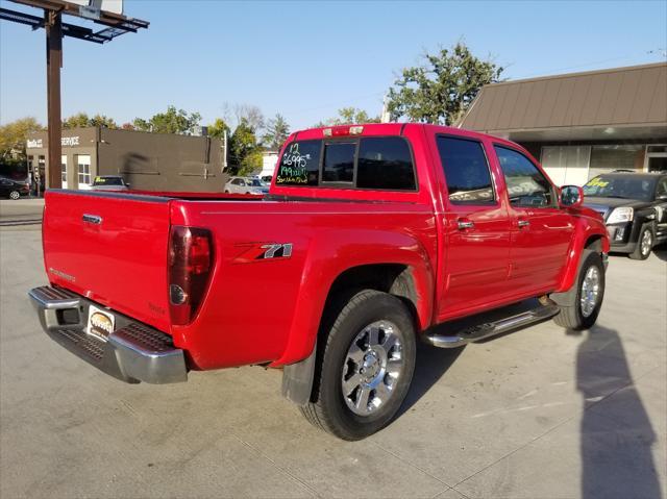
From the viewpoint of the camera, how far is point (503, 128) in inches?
721

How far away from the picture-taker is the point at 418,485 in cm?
289

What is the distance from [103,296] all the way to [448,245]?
225cm

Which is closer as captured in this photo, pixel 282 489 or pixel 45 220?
pixel 282 489

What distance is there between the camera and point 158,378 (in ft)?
8.49

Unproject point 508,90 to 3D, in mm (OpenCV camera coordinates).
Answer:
(6098, -5570, 18859)

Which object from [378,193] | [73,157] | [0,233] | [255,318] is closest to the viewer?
[255,318]

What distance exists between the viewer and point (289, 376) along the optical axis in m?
3.02

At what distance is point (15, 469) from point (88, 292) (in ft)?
3.38

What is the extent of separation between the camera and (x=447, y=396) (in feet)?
13.2

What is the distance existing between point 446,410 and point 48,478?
2488 mm

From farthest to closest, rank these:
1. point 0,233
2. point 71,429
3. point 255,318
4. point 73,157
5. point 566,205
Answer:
1. point 73,157
2. point 0,233
3. point 566,205
4. point 71,429
5. point 255,318

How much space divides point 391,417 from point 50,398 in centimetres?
239

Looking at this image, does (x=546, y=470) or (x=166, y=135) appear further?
(x=166, y=135)

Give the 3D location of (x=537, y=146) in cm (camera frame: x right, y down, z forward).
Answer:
(770, -390, 2039)

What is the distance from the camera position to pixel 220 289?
8.38ft

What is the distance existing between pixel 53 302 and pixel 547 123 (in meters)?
16.9

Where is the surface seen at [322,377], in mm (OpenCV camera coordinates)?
(-62, 725, 3055)

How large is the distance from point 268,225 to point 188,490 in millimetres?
1431

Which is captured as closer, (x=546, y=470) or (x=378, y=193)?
(x=546, y=470)

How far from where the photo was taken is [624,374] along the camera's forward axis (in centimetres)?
460

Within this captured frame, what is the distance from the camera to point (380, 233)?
3240 millimetres

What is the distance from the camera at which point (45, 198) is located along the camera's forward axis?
147 inches
